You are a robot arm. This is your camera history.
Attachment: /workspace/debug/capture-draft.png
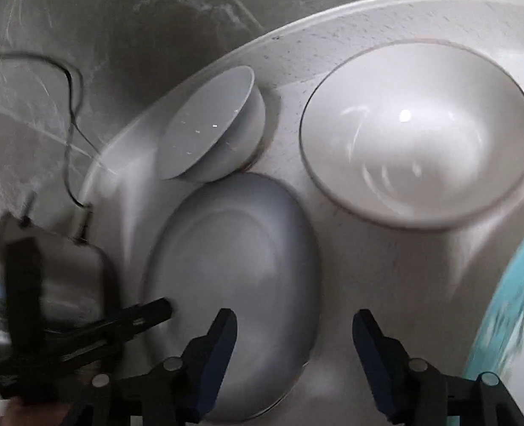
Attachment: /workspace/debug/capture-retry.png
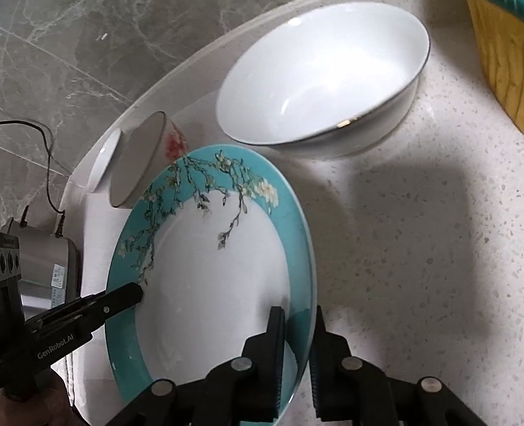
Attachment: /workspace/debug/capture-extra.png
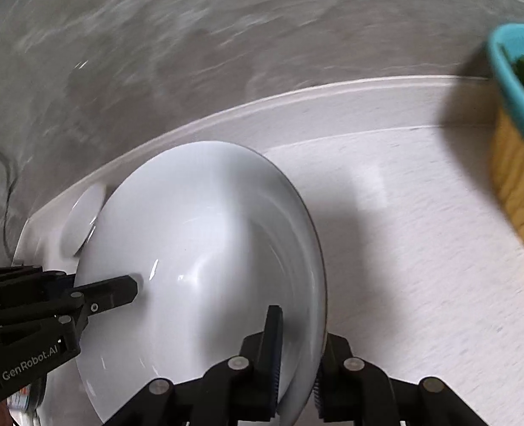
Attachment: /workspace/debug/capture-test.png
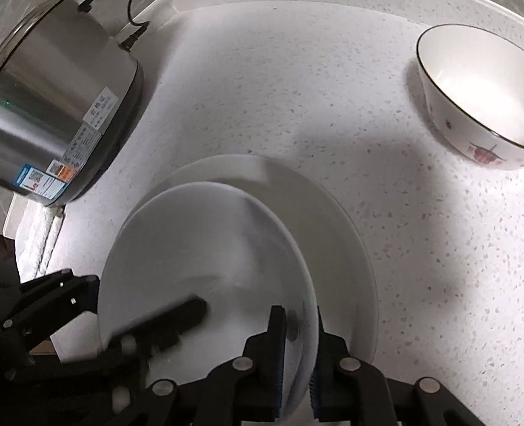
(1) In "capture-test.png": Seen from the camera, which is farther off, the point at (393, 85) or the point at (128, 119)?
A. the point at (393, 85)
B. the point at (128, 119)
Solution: B.
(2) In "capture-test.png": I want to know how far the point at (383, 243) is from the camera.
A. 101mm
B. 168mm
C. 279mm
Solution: B.
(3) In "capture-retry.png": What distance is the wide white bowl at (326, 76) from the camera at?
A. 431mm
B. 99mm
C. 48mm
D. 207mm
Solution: D.
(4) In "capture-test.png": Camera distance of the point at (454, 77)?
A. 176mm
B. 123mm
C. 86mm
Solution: A.
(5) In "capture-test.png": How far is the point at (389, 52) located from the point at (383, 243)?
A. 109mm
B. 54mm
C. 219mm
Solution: C.
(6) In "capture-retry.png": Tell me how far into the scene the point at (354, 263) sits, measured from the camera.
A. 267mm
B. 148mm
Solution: B.
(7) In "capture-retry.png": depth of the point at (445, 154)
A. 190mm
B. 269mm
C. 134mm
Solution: C.
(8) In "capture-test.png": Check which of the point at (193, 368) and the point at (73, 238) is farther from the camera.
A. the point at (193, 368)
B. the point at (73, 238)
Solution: B.
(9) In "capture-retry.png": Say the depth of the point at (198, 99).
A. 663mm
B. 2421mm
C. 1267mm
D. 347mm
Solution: D.
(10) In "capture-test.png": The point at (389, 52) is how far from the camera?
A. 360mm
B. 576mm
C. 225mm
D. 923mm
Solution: C.
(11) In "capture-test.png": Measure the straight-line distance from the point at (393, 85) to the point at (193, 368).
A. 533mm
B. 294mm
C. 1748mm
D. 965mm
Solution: B.
